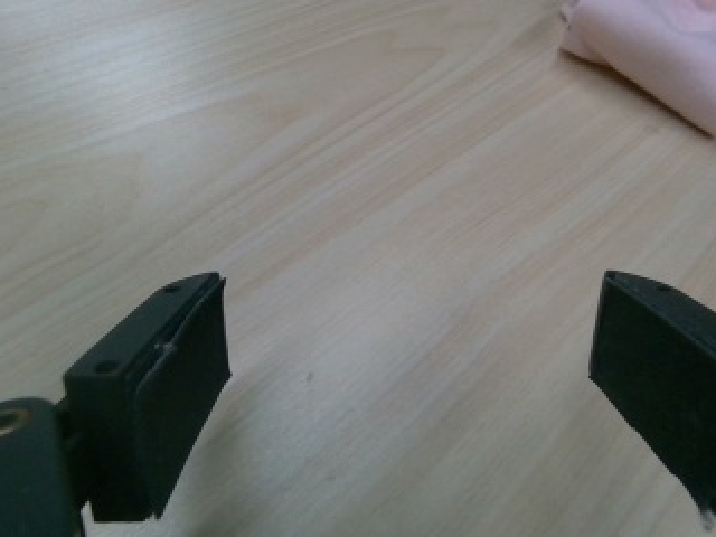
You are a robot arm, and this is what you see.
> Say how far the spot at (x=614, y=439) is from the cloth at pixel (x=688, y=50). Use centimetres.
It's about 16 centimetres.
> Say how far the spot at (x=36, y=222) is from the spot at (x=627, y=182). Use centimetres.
It's about 20 centimetres.
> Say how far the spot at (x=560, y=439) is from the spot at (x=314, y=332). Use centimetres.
It's about 7 centimetres.
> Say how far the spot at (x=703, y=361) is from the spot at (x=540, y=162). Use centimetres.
It's about 13 centimetres.
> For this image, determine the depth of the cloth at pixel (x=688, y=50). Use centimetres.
Depth: 19 centimetres.
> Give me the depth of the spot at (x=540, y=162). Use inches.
7 inches, roughly.
